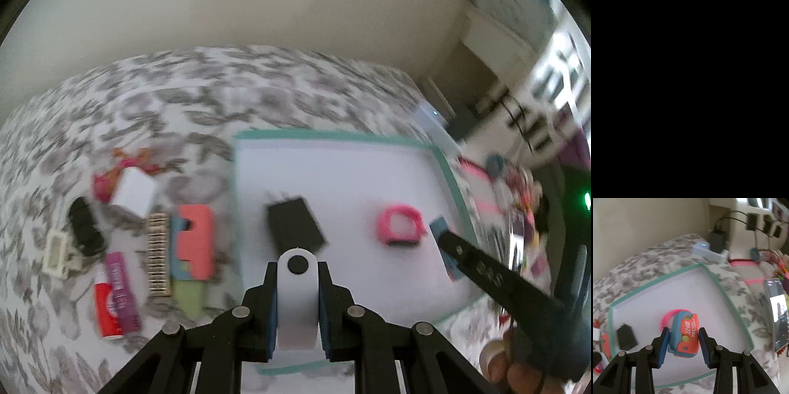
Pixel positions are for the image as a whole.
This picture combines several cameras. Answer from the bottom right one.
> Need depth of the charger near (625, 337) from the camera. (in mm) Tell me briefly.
The charger near (625, 337) is at a depth of 148 millimetres.
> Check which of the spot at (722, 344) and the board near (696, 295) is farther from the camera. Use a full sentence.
Between the spot at (722, 344) and the board near (696, 295), the object deeper in the scene is the board near (696, 295).
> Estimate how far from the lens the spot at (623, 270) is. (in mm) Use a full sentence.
The z-distance from the camera to the spot at (623, 270) is 319 millimetres.
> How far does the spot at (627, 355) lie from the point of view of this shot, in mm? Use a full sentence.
Seen from the camera, the spot at (627, 355) lies at a depth of 57 millimetres.
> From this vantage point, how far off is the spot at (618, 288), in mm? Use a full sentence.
The distance between the camera and the spot at (618, 288) comes out to 263 millimetres.
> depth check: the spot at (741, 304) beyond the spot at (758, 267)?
No
